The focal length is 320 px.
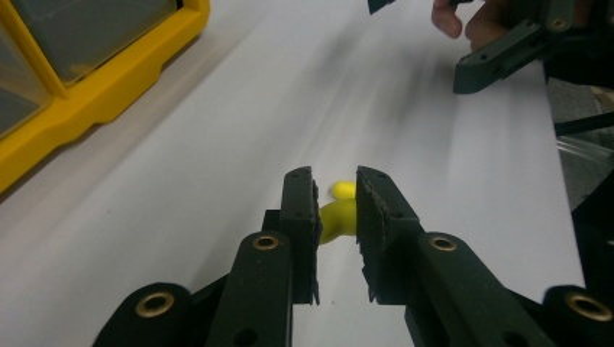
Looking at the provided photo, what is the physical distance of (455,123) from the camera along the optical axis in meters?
0.239

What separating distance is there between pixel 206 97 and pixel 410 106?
0.154m

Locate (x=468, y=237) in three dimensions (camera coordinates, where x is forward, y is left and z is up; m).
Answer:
(0.182, -0.094, -0.037)

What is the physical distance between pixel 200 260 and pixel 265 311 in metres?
0.115

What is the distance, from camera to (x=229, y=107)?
222 mm

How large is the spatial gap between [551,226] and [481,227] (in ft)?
0.157

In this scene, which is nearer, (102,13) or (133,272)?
(133,272)

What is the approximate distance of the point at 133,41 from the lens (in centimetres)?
21.4

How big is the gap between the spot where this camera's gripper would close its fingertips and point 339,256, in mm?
65

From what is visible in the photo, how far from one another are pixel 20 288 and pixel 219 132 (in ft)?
0.411

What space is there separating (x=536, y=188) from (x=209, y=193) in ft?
0.700

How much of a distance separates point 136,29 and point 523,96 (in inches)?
12.26

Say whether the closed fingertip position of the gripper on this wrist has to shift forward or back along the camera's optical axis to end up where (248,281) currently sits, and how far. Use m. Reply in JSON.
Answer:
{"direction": "back", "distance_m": 0.054}

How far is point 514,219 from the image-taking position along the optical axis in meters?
0.194

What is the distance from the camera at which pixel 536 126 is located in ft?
0.817

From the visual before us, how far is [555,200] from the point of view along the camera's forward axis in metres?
0.207

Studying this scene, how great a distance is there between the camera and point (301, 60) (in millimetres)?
264

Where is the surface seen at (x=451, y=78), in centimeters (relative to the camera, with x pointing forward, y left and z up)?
(27.3, -12.6, 8.3)

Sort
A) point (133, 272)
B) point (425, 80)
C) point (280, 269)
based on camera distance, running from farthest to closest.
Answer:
point (425, 80), point (133, 272), point (280, 269)

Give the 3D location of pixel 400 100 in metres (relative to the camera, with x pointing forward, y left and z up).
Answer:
(0.247, -0.073, 0.058)

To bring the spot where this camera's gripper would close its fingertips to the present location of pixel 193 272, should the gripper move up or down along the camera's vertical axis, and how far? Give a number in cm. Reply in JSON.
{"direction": "down", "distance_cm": 4.1}

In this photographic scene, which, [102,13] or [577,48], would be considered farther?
[102,13]

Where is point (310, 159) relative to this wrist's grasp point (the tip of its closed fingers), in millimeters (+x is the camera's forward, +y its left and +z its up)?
(89, 7, 16)

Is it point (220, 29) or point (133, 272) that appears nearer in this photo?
point (133, 272)

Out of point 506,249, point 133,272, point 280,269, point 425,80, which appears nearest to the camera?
point 280,269

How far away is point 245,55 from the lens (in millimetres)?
259

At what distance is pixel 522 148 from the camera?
0.232 metres
